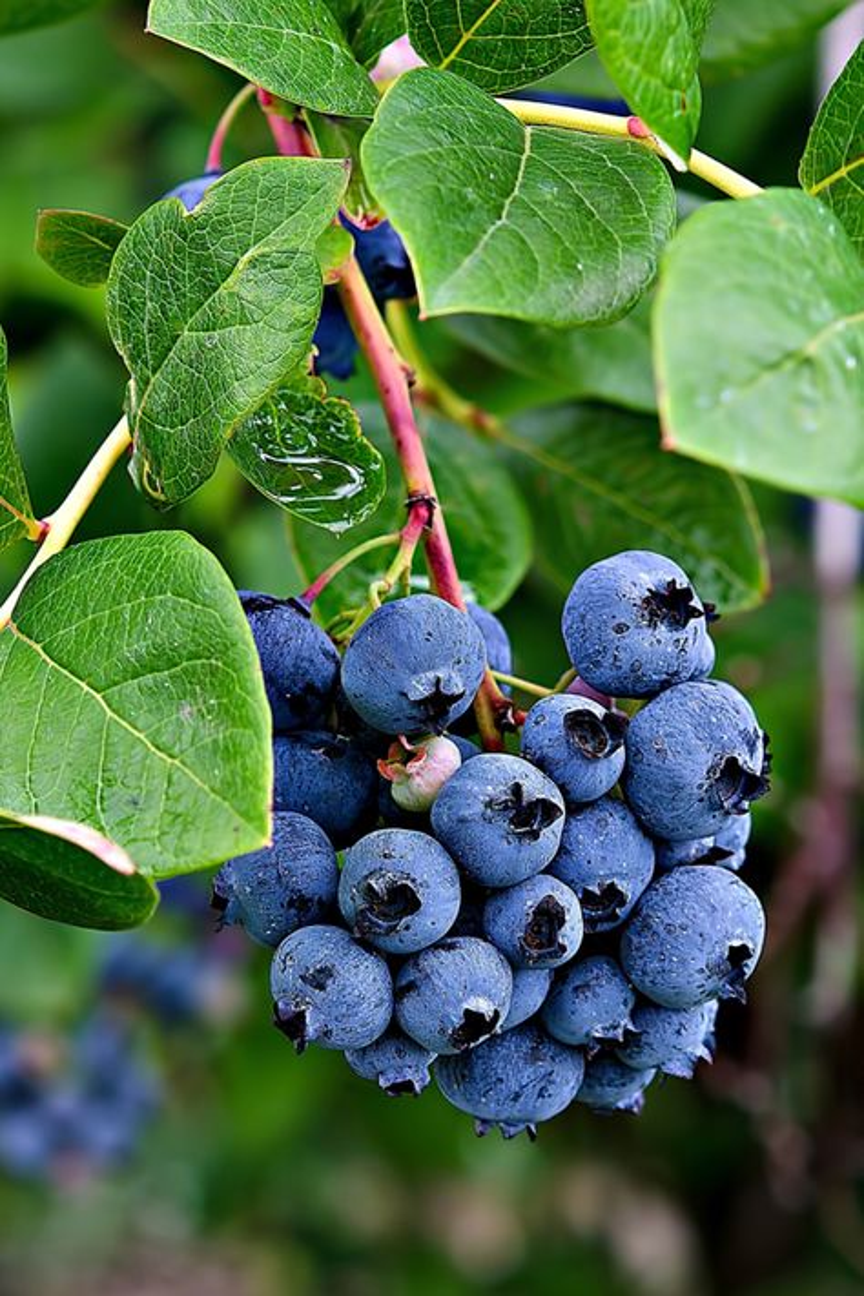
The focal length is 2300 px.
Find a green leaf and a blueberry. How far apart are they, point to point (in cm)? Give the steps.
Green leaf: pixel (217, 310), depth ≈ 22.2 cm
Blueberry: pixel (695, 761), depth ≈ 21.9 cm
Gap in the image plane ≈ 6.3 cm
Depth gap = 22.2 - 21.9 = 0.3 cm
Distance = √(gap in the image plane² + depth gap²) = √(6.3² + 0.3²) = 6.3 cm
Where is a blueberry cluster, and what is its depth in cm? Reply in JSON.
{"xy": [504, 848], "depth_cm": 21.3}
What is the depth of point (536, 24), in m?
0.240
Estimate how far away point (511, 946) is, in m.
0.217
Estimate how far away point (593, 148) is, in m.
0.232
